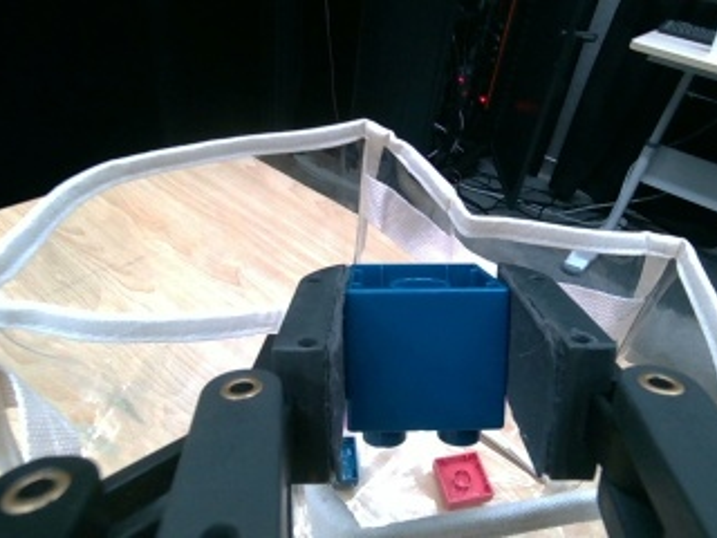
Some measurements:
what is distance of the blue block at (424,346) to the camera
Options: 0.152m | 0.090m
0.090m
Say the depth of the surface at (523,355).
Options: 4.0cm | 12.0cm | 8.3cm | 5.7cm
8.3cm
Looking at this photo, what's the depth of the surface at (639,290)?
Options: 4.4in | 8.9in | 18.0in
8.9in
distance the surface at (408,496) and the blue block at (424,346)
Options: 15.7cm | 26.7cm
26.7cm
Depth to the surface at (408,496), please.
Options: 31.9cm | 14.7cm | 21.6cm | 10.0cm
31.9cm
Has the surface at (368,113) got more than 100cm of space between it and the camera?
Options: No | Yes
Yes
